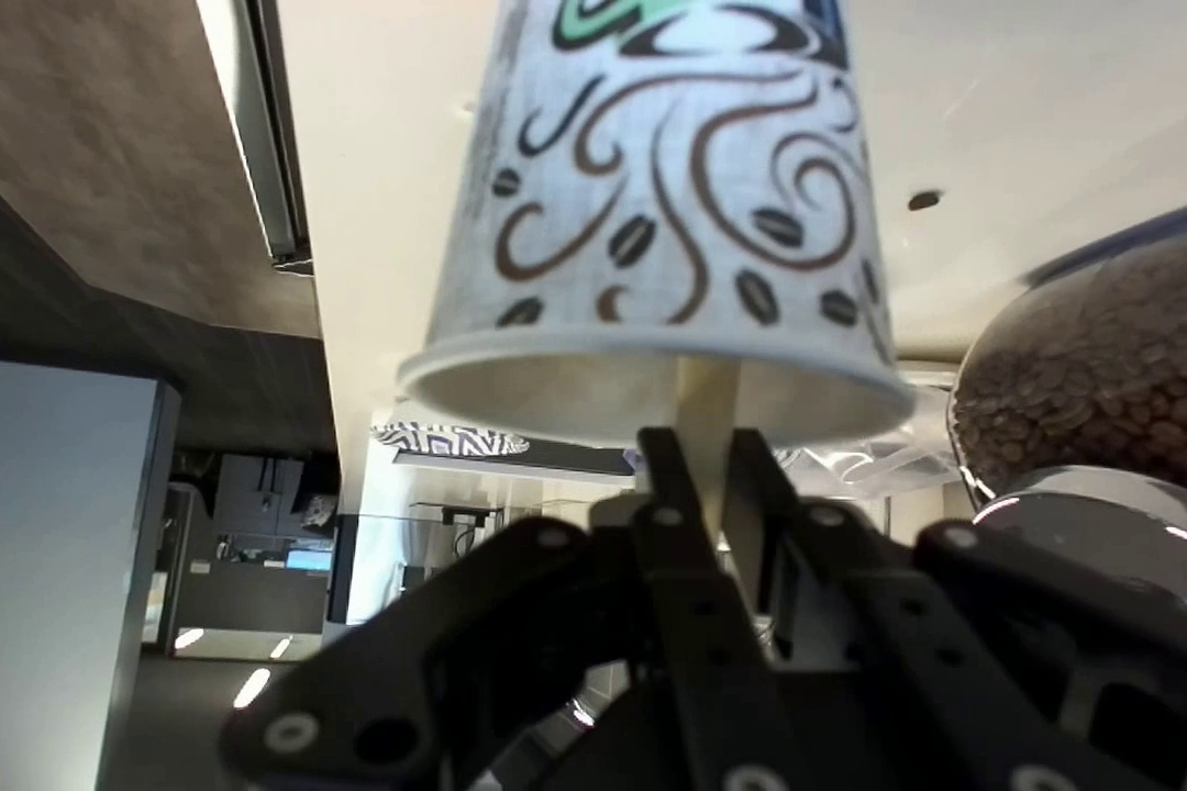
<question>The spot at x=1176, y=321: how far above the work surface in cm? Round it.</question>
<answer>5cm.</answer>
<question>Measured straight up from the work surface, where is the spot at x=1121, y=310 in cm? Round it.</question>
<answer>4cm.</answer>
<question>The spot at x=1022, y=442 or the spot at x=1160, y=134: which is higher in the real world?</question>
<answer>The spot at x=1022, y=442.</answer>
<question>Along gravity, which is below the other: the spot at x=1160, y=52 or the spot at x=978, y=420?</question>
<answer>The spot at x=1160, y=52.</answer>
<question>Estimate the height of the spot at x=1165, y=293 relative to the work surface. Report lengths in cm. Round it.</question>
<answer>4cm.</answer>
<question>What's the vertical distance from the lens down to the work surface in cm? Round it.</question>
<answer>15cm.</answer>
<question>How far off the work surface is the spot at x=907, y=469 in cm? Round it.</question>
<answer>7cm.</answer>
